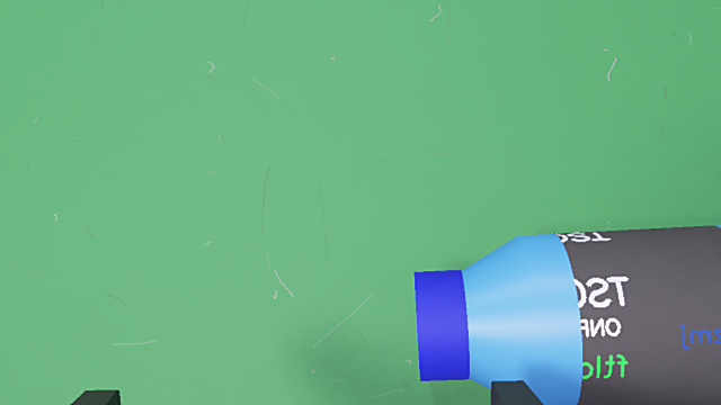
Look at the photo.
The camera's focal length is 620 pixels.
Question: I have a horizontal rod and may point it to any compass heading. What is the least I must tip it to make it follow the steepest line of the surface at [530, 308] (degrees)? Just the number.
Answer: 30

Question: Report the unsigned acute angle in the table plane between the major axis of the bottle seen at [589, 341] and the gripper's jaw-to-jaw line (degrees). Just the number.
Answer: 1

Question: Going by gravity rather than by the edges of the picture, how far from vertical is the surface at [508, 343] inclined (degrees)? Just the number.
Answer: 57

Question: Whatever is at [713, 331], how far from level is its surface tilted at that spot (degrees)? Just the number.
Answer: 10

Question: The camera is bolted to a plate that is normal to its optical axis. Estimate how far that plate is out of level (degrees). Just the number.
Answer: 13

